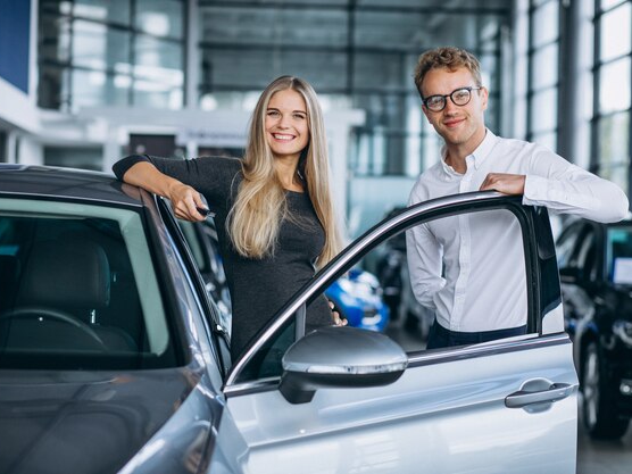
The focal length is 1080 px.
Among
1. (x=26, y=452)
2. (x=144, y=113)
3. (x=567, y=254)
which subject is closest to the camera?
(x=26, y=452)

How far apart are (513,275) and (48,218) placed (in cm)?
122

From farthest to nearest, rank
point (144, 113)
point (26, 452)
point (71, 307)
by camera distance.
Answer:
point (144, 113)
point (71, 307)
point (26, 452)

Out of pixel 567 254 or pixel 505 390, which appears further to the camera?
pixel 567 254

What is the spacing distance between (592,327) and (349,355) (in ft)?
18.7

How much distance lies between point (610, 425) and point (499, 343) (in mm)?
4899

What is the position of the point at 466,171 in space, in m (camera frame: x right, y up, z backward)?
(0.45, 0.20, -3.19)

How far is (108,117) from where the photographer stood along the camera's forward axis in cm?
1923

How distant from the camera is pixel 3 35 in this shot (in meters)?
15.9

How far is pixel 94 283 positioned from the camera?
8.90ft

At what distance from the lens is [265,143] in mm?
3063

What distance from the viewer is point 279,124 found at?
3112 millimetres

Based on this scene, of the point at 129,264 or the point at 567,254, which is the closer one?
the point at 129,264

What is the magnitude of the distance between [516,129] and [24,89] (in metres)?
13.8

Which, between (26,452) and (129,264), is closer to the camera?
(26,452)

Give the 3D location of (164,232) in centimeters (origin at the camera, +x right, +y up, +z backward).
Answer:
(-39, 1, -274)

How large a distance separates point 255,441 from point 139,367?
0.31m

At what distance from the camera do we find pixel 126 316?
2.59 metres

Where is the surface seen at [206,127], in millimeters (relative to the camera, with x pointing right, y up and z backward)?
(-1913, 1903, -18774)

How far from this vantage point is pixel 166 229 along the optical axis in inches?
111

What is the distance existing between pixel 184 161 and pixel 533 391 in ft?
3.82

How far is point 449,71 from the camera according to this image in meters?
3.07

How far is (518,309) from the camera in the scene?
2.81 metres
